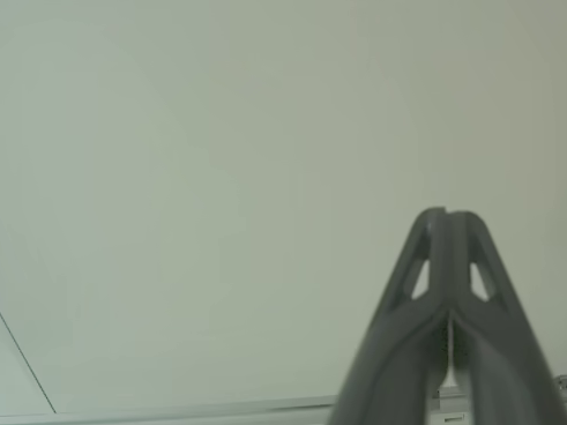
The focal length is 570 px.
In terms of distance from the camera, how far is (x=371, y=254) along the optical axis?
981mm

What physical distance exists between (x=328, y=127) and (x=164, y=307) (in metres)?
0.470

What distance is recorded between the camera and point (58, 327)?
3.842 ft

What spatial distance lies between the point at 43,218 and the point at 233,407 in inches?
20.11

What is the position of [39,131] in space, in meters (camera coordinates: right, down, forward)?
(-0.356, -0.124, 0.953)

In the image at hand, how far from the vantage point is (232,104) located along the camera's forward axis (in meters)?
0.876

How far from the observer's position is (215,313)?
3.611 ft

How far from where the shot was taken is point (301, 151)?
89.9cm

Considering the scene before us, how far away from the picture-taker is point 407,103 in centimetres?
82.7

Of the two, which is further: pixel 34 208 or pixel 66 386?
pixel 66 386

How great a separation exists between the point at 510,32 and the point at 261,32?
1.156ft

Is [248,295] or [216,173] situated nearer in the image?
[216,173]

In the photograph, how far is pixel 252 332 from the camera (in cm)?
111.4

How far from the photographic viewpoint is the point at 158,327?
1138 mm

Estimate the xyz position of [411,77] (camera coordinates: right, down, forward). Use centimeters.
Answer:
(18.4, -19.7, 80.4)

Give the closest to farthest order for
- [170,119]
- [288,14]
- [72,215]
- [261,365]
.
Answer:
[288,14], [170,119], [72,215], [261,365]

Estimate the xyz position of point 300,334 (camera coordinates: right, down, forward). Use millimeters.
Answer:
(36, 229, 1102)

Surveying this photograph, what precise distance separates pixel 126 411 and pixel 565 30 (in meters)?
1.108

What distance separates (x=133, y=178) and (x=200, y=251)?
0.163 metres

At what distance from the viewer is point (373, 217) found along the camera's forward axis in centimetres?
94.2

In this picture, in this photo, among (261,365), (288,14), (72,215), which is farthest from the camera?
(261,365)

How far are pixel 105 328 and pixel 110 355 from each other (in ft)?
0.221

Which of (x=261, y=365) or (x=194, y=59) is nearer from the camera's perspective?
(x=194, y=59)
